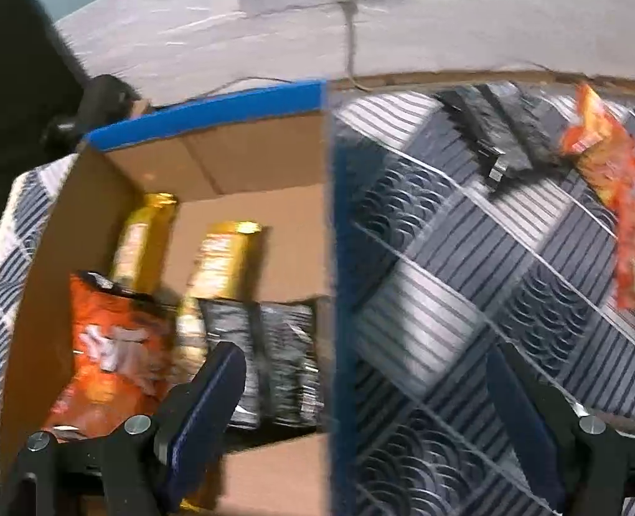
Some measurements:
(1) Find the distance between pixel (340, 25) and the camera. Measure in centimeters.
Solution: The distance from the camera to pixel (340, 25) is 71.7 cm.
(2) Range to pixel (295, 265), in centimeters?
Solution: The camera sees pixel (295, 265) at a depth of 30.1 cm.
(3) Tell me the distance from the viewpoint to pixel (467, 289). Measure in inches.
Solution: Looking through the camera, pixel (467, 289) is about 9.8 in away.
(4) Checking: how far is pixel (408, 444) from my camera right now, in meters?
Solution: The estimated depth of pixel (408, 444) from the camera is 0.223 m.
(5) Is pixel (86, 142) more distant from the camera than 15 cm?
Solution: yes
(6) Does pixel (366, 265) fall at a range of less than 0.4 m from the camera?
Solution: yes
